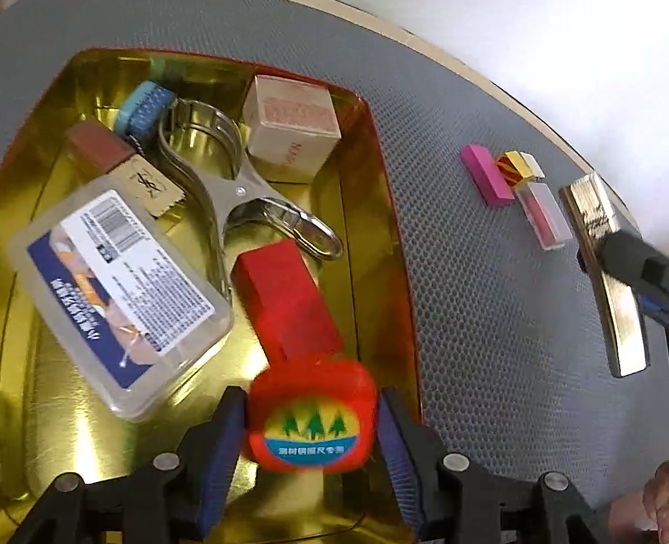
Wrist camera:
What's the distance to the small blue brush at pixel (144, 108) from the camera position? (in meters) The small blue brush at pixel (144, 108) is at a depth of 0.153 m.
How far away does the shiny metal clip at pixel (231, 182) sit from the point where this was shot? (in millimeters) The estimated depth of the shiny metal clip at pixel (231, 182) from the camera is 168 mm.
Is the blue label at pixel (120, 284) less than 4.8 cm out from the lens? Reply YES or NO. NO
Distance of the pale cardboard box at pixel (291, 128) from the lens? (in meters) The z-distance from the camera to the pale cardboard box at pixel (291, 128) is 0.171 m.
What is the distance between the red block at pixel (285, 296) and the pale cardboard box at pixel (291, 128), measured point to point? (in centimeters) The red block at pixel (285, 296) and the pale cardboard box at pixel (291, 128) are 8.7 cm apart.
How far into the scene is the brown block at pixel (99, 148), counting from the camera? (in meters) Along the camera's viewing axis, the brown block at pixel (99, 148) is 0.142 m out.
